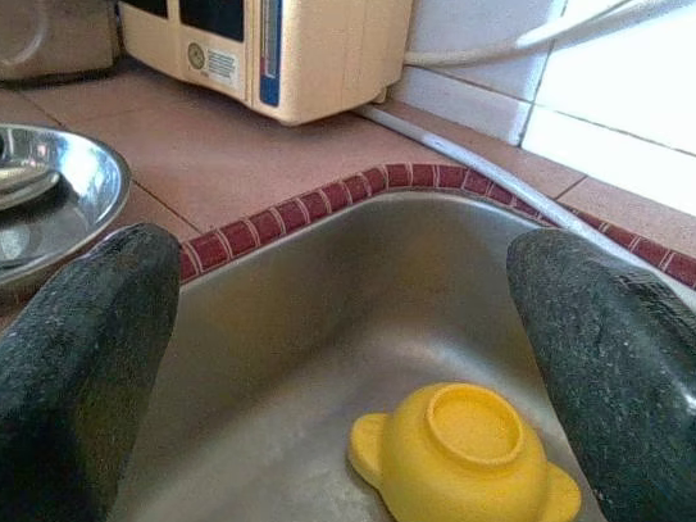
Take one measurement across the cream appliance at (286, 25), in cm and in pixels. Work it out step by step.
Real size ~ 23.9 cm
Edges: (122, 25), (406, 25)
Apparent size = 406 - 122 = 284 px
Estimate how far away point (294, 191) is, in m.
0.319
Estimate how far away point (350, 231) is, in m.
0.336
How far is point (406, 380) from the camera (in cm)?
38.8
